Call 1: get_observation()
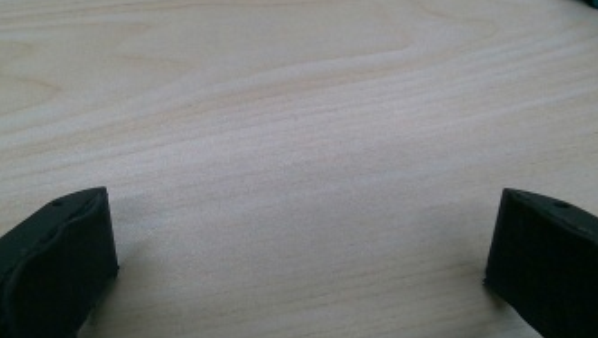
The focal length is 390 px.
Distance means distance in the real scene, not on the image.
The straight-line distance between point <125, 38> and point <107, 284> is 8.7 centimeters.
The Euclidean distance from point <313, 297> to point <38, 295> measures 5.9 centimeters.
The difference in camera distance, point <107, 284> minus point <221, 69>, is -4.2 centimeters.
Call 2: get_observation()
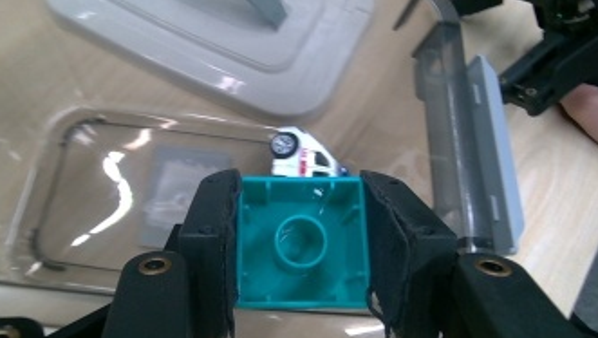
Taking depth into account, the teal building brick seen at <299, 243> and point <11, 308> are 8.1 centimeters apart.
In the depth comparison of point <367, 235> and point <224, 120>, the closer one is point <367, 235>.
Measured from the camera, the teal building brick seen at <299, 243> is 10.6 centimeters away.
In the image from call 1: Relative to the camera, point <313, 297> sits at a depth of 9.6 centimeters.
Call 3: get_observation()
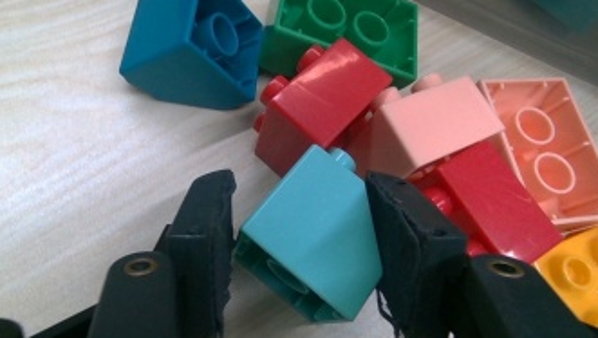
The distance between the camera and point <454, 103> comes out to 11.4 centimeters.
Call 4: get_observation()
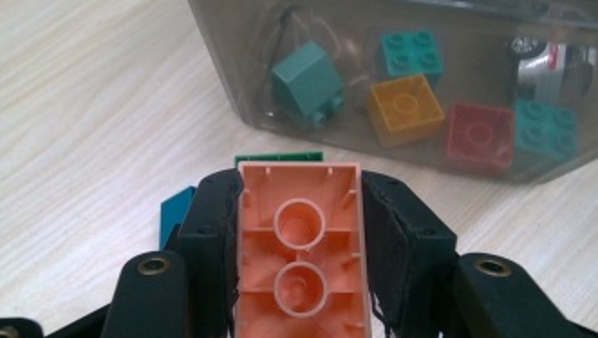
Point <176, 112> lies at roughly 25.5 centimeters from the camera.
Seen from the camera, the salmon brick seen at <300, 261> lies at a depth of 9.1 centimeters.
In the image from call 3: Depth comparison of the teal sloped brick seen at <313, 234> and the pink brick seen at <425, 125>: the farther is the pink brick.
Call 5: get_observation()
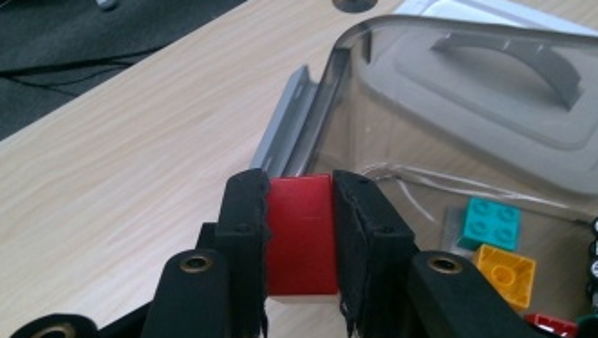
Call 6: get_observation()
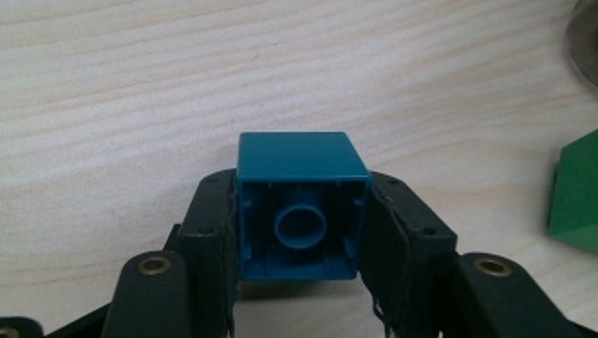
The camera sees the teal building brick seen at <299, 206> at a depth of 8.5 centimeters.
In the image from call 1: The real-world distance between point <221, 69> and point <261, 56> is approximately 1.4 centimeters.
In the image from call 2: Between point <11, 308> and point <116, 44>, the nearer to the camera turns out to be point <11, 308>.
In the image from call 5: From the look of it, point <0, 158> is 36.8 centimeters from the camera.
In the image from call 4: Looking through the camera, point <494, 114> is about 17.4 centimeters away.
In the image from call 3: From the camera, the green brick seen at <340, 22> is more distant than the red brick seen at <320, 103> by 2.2 centimeters.
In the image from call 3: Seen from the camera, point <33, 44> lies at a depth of 12.7 centimeters.
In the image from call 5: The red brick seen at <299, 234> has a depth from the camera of 10.1 centimeters.
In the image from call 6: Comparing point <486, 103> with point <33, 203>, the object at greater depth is point <486, 103>.
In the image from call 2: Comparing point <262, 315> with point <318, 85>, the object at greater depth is point <318, 85>.
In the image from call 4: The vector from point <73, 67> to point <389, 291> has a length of 28.0 centimeters.
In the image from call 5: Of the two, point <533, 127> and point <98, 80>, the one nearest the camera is point <533, 127>.
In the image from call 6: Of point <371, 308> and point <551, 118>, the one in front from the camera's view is point <371, 308>.
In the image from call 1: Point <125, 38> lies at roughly 13.2 centimeters from the camera.
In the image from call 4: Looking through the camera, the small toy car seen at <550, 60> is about 13.6 centimeters away.
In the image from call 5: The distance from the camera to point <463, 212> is 30.6 centimeters.
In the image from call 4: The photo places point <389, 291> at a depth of 8.2 centimeters.
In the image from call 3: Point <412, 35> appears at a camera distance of 13.1 centimeters.
